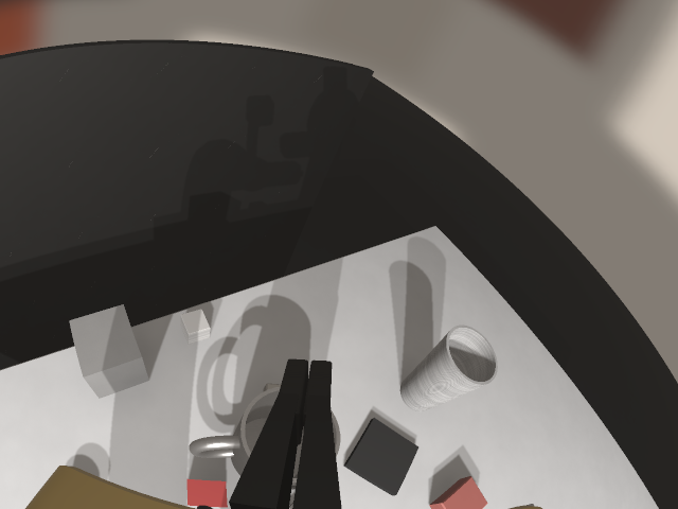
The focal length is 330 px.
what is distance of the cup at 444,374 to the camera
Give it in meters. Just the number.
0.293
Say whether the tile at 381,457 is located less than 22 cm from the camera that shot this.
no
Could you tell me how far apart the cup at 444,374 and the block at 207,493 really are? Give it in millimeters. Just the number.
241
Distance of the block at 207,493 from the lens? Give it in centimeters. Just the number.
20.0
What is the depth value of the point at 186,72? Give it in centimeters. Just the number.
43.8
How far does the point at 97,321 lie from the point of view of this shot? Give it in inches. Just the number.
8.9
